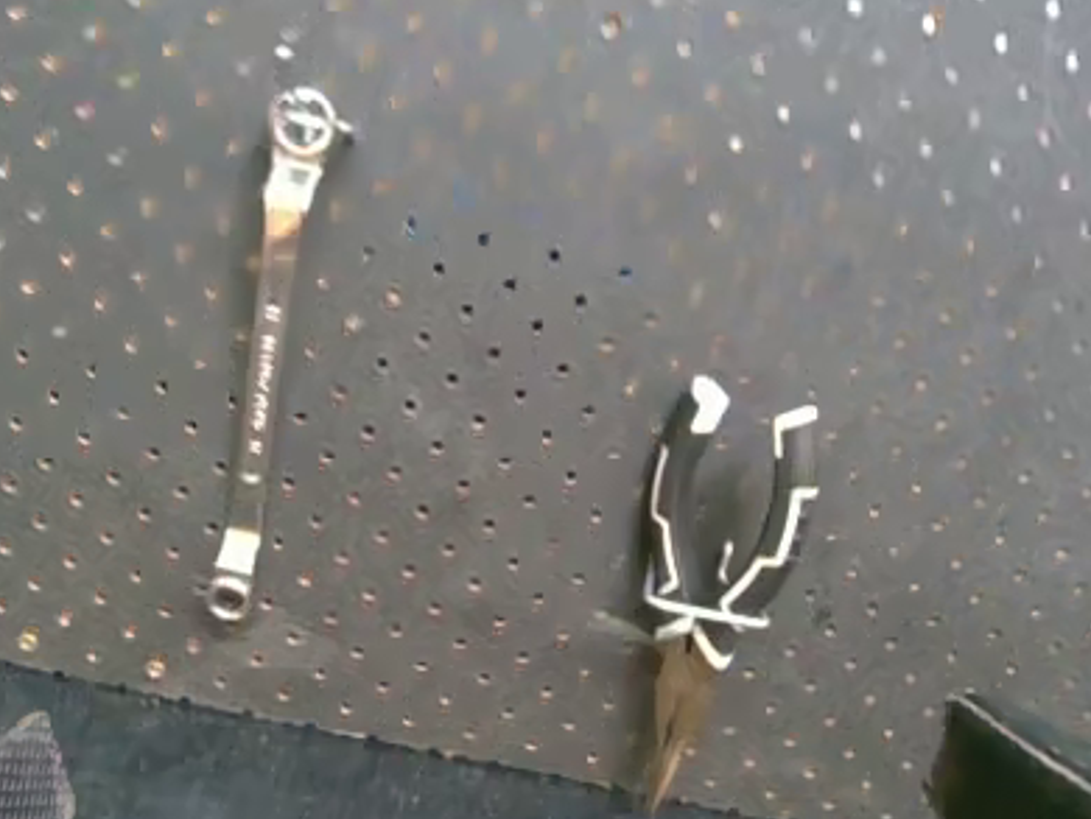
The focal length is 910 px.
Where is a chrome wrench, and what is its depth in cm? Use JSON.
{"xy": [309, 127], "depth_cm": 30.6}
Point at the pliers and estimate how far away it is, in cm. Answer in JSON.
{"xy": [706, 607], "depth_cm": 32.7}
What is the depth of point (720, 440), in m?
0.339
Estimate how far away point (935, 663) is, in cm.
36.4
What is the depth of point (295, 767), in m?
0.358
